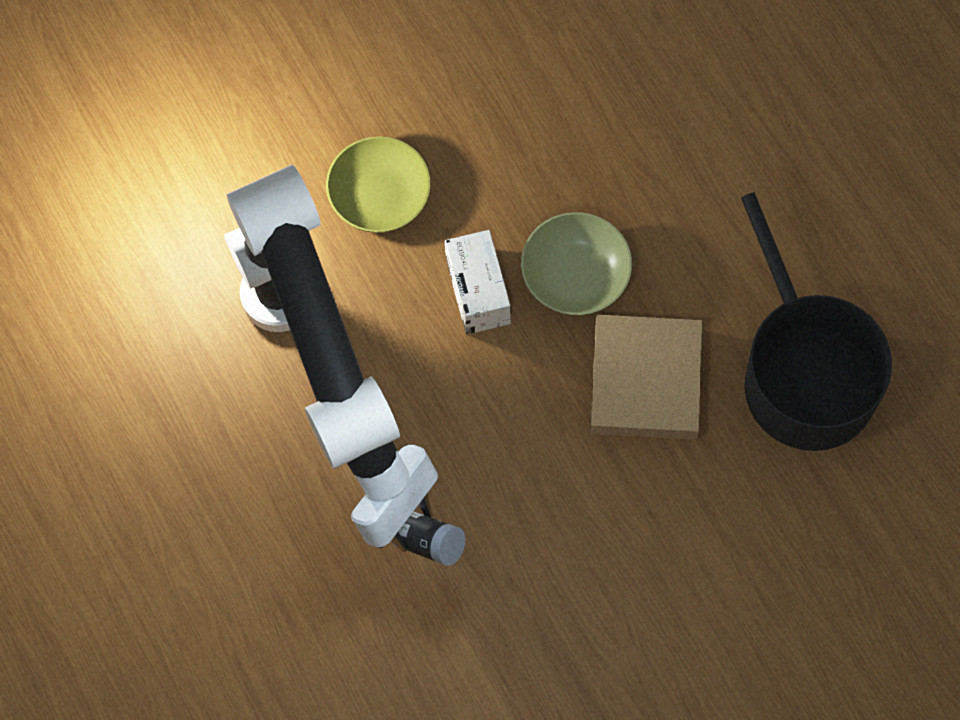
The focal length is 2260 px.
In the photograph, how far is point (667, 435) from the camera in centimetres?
325.9

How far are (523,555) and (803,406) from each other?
46.5 cm

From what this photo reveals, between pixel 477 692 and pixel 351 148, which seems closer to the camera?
pixel 477 692

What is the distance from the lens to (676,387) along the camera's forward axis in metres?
3.26

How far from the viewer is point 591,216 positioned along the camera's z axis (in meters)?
3.35

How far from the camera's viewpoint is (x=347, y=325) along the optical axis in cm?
333.6

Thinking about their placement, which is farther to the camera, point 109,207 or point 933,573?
point 109,207

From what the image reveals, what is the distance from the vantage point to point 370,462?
280.2 cm

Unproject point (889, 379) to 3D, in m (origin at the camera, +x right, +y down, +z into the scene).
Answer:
(0.577, 0.027, 3.176)

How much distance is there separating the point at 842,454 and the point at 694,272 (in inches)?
13.80

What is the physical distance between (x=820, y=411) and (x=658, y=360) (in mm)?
248

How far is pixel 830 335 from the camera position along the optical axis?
3.32m

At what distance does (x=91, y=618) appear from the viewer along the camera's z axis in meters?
3.19

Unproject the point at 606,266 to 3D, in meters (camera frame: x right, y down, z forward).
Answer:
(0.188, -0.139, 3.356)

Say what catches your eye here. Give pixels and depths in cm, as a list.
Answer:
- box (477, 282): 327.6 cm
- pot (812, 361): 330.5 cm

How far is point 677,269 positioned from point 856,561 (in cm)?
50.9

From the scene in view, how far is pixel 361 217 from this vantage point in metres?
3.39
